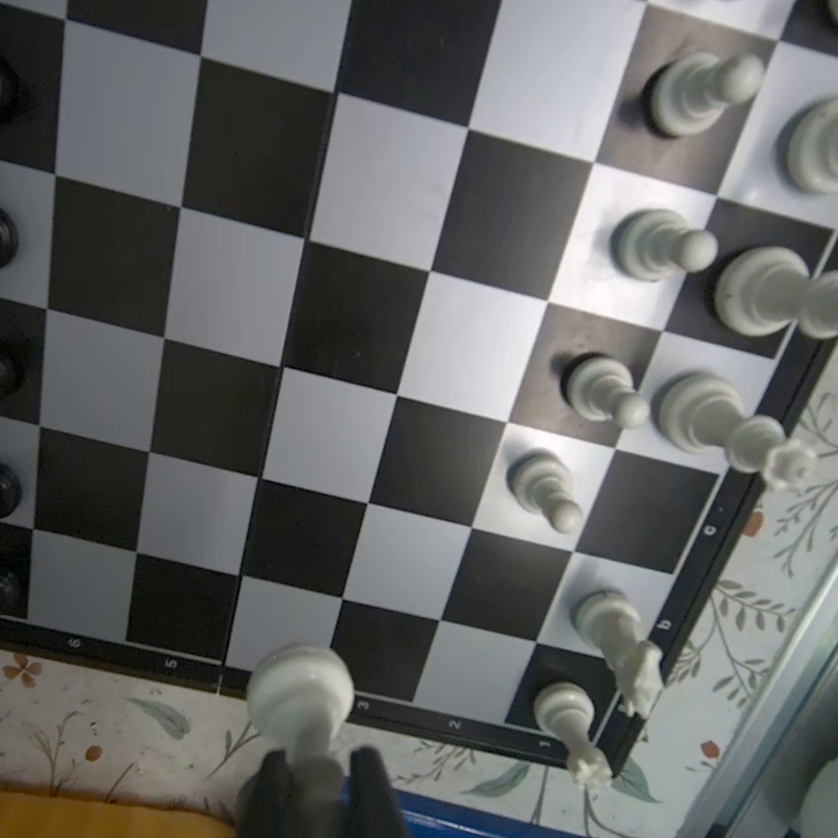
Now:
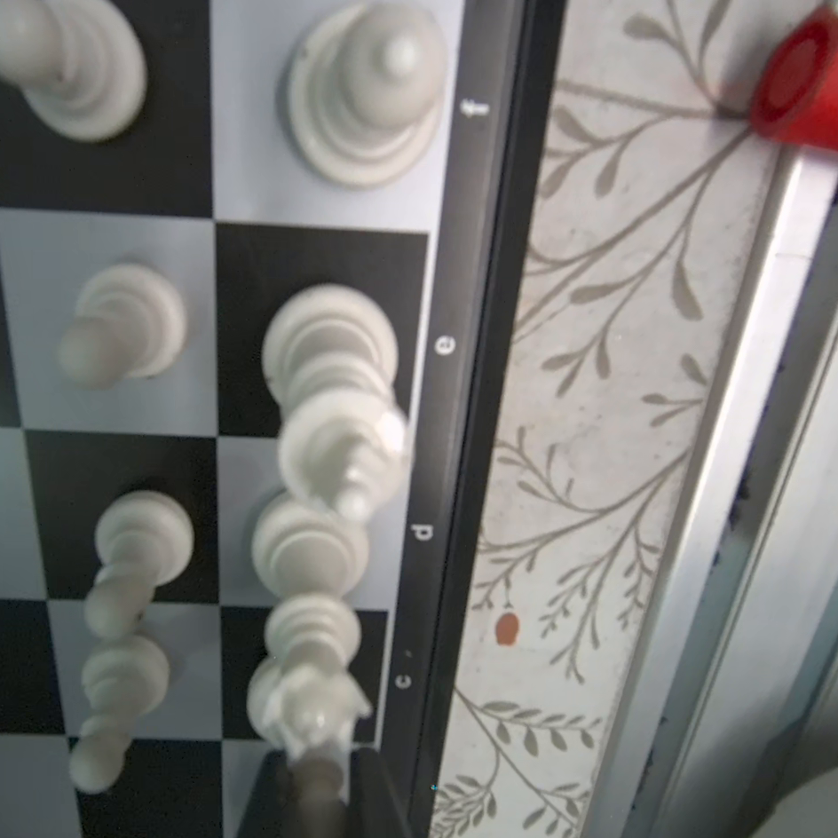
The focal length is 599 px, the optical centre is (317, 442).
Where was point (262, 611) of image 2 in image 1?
[641, 457]
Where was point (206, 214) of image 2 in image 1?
[713, 191]
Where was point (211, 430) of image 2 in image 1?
[660, 326]
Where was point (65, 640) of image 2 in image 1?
[507, 452]
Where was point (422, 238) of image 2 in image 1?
[829, 233]
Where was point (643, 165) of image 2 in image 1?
out of view
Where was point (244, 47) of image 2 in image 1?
[774, 102]
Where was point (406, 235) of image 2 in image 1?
[821, 229]
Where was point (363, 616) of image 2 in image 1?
[703, 475]
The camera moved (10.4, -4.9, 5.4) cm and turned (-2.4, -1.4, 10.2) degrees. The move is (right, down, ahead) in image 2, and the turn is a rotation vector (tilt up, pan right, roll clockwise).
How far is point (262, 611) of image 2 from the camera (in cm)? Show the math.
Same point in image 1: (641, 457)
Lens distortion: small, but non-square pixels can throw off triangulation
Depth by eye ≈ 11.1 cm
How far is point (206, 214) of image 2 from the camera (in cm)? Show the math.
Same point in image 1: (713, 191)
Lens distortion: small, but non-square pixels can throw off triangulation
Depth by eye ≈ 8.6 cm
